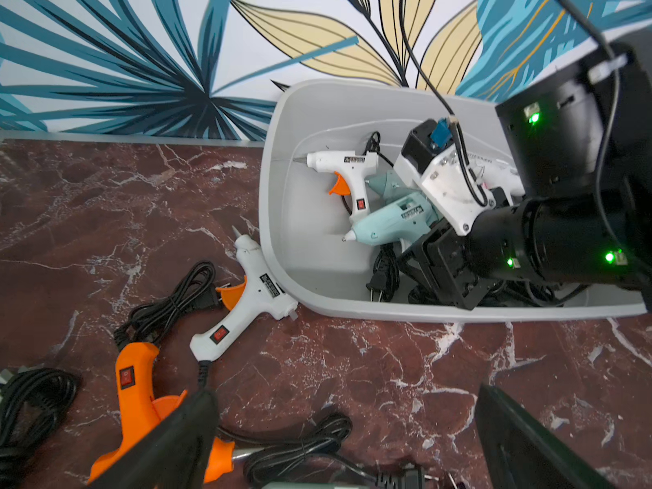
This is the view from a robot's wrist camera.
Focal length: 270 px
How far does the mint glue gun at 396,220 sit to either side of the jaws? Measure in centimetres. Tell me briefly.
Looks like 6.0 centimeters right.
What is the distance between the camera and the mint glue gun at 396,220? Measure in centimetres. Tell me briefly.
It's about 32.5 centimeters away.
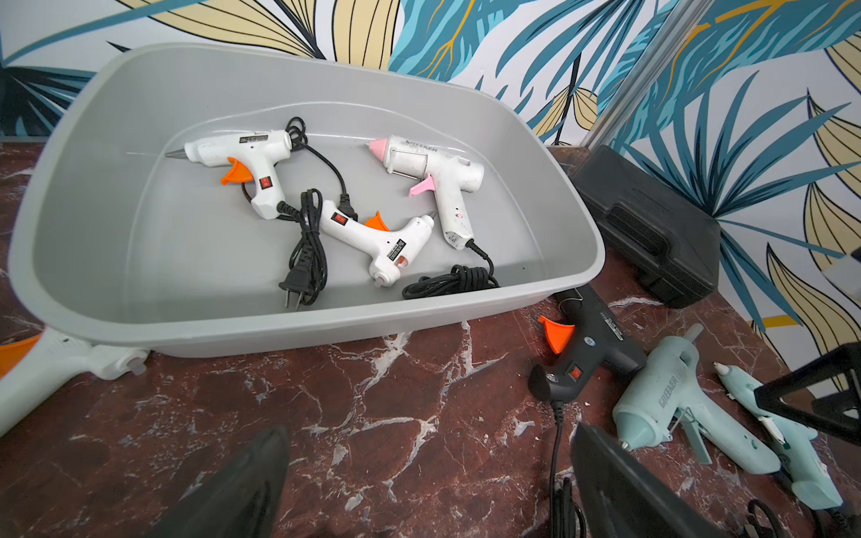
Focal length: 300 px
How far does the orange-trigger glue gun at 234,153 sit to either side of the jaws? Measure in centimetres. Tell me briefly.
Looks like 20.5 centimeters left.
What is the distance between the camera and the twin glue gun at 386,243? Measure in centimetres. Tell me briefly.
It's about 32.2 centimeters away.
